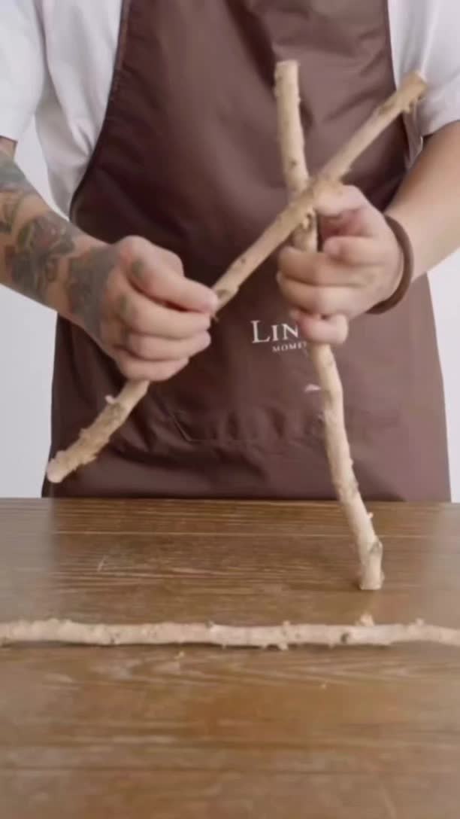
Quick one: depth of the brown bracelet in feet? Tell me briefly. Answer: The brown bracelet has a depth from the camera of 4.1 feet.
Quick one: depth of the crossed stick at (243, 270) in feet? Tell me briefly. Answer: The crossed stick at (243, 270) has a depth from the camera of 3.9 feet.
Quick one: depth of the surface at (404, 605) in feet? Tell me briefly. Answer: The surface at (404, 605) has a depth from the camera of 4.0 feet.
